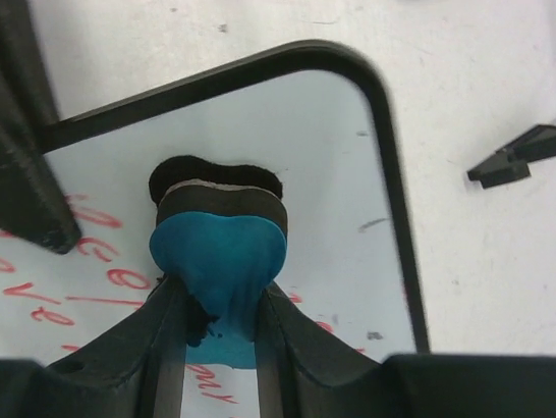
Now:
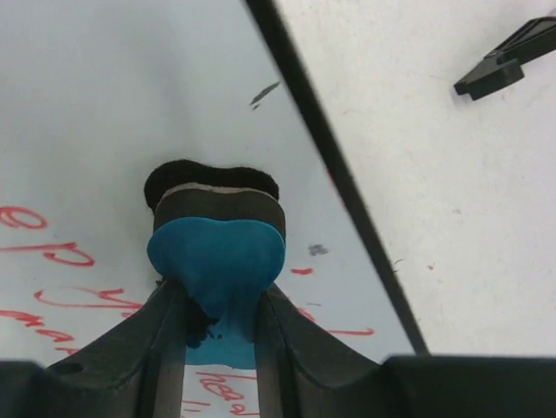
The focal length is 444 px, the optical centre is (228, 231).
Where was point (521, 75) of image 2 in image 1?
[528, 174]
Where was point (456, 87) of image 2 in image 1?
[469, 174]
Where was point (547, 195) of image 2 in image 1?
[534, 276]
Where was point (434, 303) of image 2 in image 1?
hidden
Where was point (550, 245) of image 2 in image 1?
[531, 321]
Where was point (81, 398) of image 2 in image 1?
on the gripper
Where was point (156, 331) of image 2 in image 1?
on the gripper
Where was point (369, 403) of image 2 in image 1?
on the gripper
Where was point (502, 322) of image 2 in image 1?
hidden
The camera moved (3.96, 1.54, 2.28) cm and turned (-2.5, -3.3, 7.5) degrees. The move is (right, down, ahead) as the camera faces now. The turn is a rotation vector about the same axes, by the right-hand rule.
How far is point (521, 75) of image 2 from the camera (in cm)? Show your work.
Same point in image 1: (528, 174)
Lens distortion: small
Corrected for the turn = (528, 174) rotated by (2.5, 3.3, -7.5) degrees = (558, 109)
Parallax in x = 558 - 521 = 37 px
Pixels from centre = 558 - 228 = 330 px
Depth = (focal length × move right - pixels from centre × move ahead) / parallax = (444 × 3.96 - 330 × 2.28) / 37 = (1758.24 - 752.4) / 37 = 1005.84 / 37 = 27.2 cm
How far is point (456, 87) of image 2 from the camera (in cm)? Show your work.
Same point in image 1: (469, 174)
Lens distortion: small
Corrected for the turn = (469, 174) rotated by (2.5, 3.3, -7.5) degrees = (494, 118)
Parallax in x = 494 - 456 = 38 px
Pixels from centre = 494 - 228 = 266 px
Depth = (focal length × move right - pixels from centre × move ahead) / parallax = (444 × 3.96 - 266 × 2.28) / 38 = (1758.24 - 606.48) / 38 = 1151.76 / 38 = 30.3 cm
